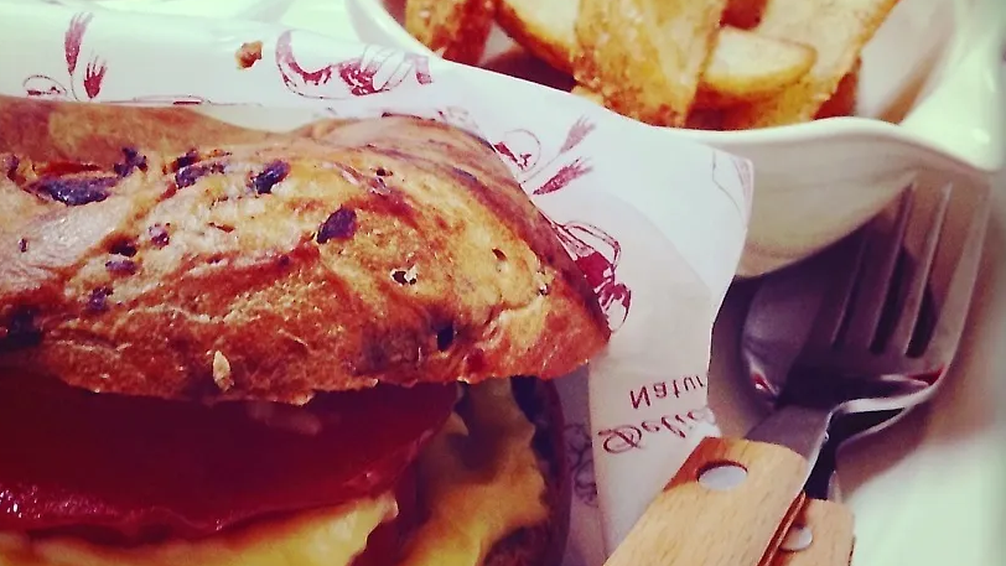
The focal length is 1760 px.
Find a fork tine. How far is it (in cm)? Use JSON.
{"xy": [960, 285], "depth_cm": 33.9}
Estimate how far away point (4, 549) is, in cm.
28.2
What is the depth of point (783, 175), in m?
0.322
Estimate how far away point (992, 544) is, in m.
0.294
